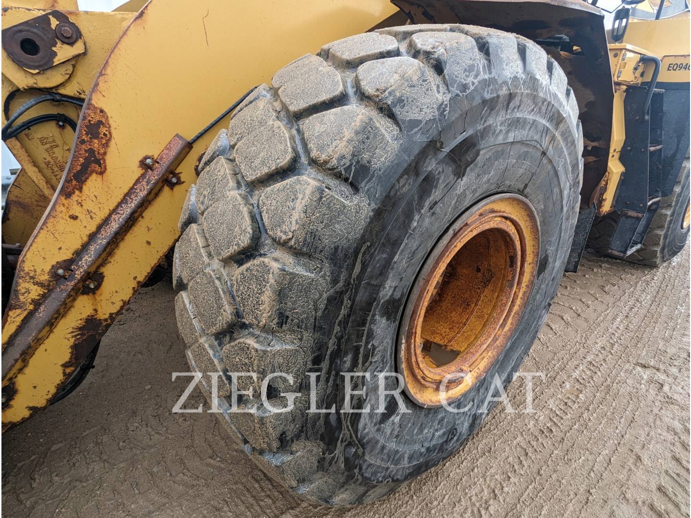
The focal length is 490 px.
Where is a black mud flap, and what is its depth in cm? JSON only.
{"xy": [579, 238], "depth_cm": 213.0}
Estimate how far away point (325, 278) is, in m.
0.986
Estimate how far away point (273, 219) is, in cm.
95.4
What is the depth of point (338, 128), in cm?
94.1
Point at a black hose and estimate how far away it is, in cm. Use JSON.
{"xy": [221, 116], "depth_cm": 132.6}
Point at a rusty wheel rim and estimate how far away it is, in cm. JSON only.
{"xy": [469, 300], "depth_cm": 162.9}
